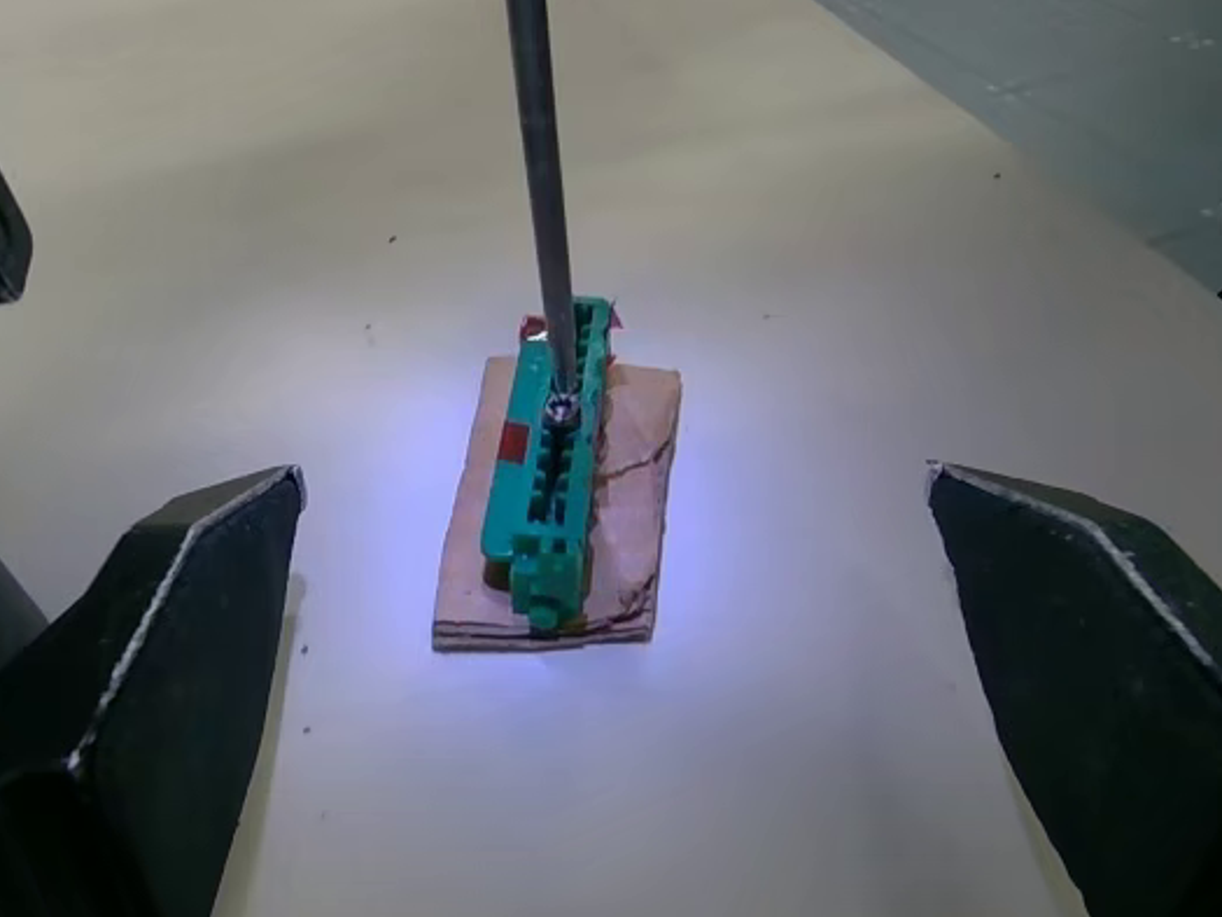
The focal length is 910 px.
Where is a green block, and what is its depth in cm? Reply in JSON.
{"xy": [537, 516], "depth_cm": 11.0}
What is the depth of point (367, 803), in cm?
10.1
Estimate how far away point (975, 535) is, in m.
0.091
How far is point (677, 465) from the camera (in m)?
0.132
